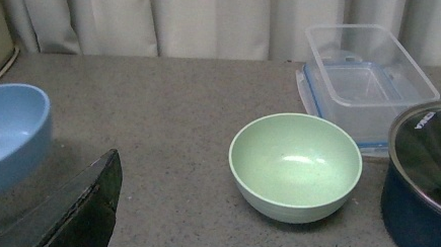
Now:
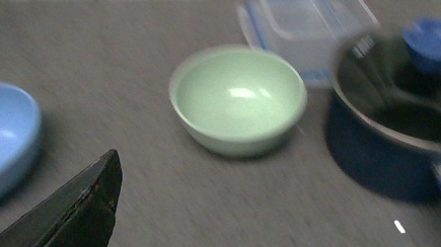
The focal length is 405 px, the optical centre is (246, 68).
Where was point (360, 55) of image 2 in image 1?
[420, 127]
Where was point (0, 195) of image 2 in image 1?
hidden
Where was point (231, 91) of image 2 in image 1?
[286, 156]
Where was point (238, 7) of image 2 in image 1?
[297, 72]
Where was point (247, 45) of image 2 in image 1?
[304, 109]
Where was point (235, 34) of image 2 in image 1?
[292, 99]
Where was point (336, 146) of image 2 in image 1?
[393, 222]
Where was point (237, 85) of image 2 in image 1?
[292, 150]
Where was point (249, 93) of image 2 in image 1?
[304, 159]
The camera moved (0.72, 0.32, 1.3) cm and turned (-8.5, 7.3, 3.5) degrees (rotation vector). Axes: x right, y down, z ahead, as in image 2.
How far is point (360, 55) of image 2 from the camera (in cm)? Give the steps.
In image 1: (420, 127)
Lens distortion: small
Without the rotation = (420, 127) rotated by (8.5, -7.3, -3.5) degrees = (362, 57)
Parallax in x = 362 − 360 = 2 px, too small to triangulate
Depth by eye ≈ 41.2 cm
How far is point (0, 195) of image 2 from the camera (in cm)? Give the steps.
In image 1: hidden, so can't triangulate
Depth by eye ≈ 37.2 cm
